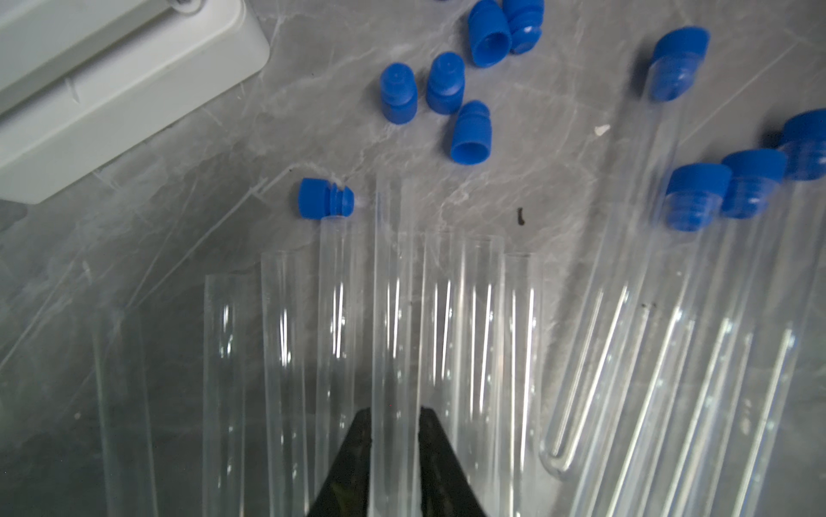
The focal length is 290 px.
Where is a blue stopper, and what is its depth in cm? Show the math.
Position in the image: (445, 81)
Edge pixels: (428, 80), (464, 85)
Apparent size = √((464 - 428)² + (85 - 80)²) = 36 px
Physical size ≈ 1.4 cm
Distance = focal length · physical size / apparent size = 290 · 1.4 / 36 = 11.3 cm
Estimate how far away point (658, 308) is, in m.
0.111
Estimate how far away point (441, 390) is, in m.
0.117
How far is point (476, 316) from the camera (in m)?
0.117
